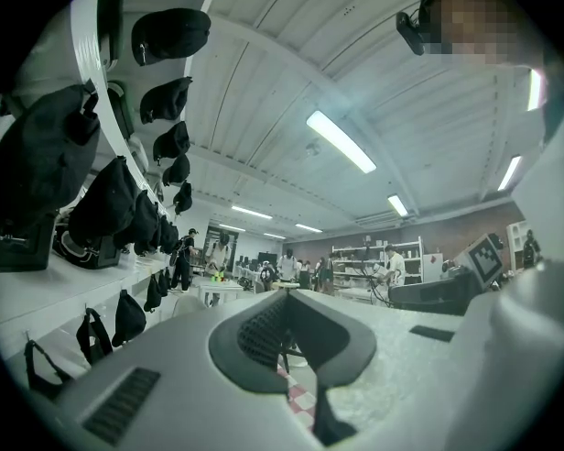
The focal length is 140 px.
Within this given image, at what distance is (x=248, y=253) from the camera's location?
15.304 feet

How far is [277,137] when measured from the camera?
175.7cm

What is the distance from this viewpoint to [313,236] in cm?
510.9

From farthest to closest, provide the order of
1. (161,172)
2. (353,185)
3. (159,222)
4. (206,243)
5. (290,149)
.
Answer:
(206,243)
(353,185)
(290,149)
(161,172)
(159,222)

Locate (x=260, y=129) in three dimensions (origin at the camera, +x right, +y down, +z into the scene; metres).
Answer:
(-0.299, -1.313, 1.642)

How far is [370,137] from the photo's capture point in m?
1.277

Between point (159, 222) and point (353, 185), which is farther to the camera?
point (353, 185)

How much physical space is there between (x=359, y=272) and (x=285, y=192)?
3.329m

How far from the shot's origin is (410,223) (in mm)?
3089

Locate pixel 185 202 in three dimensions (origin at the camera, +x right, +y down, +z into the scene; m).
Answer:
(-0.968, -0.229, 1.205)

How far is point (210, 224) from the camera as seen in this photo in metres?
4.256

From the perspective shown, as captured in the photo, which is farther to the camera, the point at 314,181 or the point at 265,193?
the point at 265,193

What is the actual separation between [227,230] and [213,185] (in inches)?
69.12

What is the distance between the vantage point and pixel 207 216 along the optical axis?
13.766 ft

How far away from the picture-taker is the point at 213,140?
72.37 inches

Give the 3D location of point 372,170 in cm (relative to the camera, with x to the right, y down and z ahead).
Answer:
(124.2, -76.0, 161.0)

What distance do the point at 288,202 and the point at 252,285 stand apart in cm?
309.4

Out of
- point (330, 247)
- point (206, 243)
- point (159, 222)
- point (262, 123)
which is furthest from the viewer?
point (330, 247)

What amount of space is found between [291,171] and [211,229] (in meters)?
3.293

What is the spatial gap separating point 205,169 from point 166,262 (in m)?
2.155

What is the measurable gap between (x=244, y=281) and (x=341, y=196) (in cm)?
404.0

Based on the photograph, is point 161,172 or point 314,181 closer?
point 161,172

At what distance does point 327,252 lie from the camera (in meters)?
4.745
